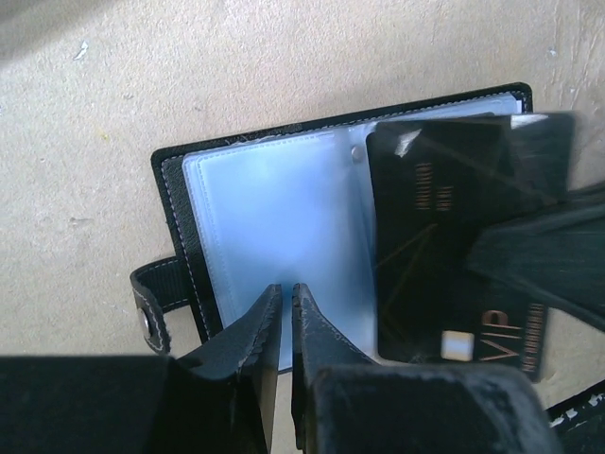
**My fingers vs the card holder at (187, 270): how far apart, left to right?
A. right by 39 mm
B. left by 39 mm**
B.

